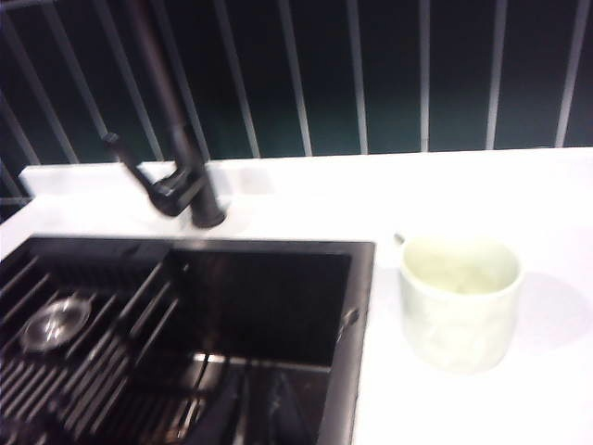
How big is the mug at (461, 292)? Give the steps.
Real size ~ 11.0 cm
Opposite edges: (461, 235), (461, 372)
Size in pixels = 372 - 235 = 137 px
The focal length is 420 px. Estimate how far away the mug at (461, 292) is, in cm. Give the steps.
Depth = focal length * real size / size in pixels = 420 * 11.0 / 137 = 33.7 cm
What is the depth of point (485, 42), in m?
0.46
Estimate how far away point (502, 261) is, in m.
0.33
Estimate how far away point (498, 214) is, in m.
0.51
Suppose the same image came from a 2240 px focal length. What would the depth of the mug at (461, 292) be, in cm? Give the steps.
Depth = focal length * real size / size in pixels = 2240 * 11.0 / 137 = 179.9 cm
